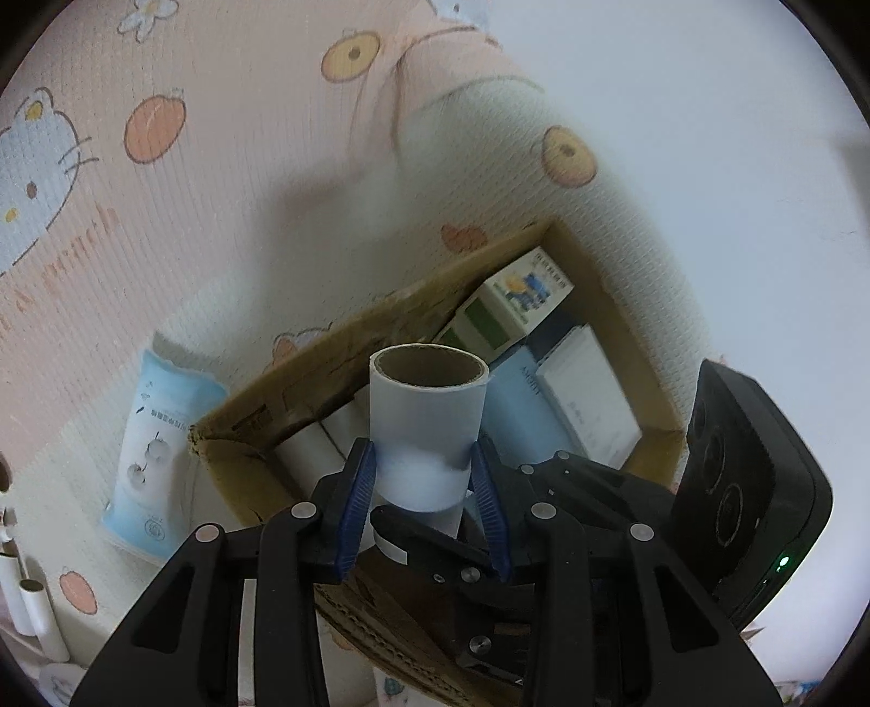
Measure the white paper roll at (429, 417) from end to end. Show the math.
True size ≈ 7.0 cm
Edge pixels: (429, 344), (429, 512)
Size in the image = 512 - 344 = 168 px
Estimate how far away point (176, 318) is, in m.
0.280
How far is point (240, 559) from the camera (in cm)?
6.4
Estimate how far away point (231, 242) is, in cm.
32.2
